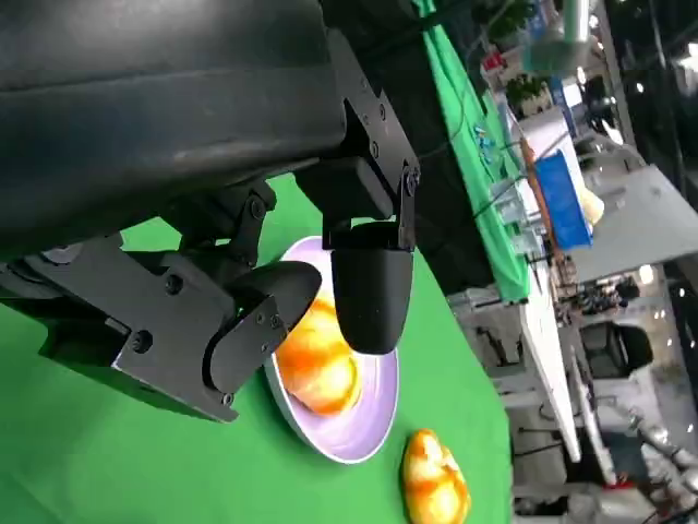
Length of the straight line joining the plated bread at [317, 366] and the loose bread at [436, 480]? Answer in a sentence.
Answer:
Measured point to point, the plated bread at [317, 366] and the loose bread at [436, 480] are 8.6 inches apart.
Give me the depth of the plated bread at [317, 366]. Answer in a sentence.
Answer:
The depth of the plated bread at [317, 366] is 12.4 inches.
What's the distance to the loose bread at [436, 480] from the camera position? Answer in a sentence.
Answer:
The loose bread at [436, 480] is at a depth of 17.1 inches.
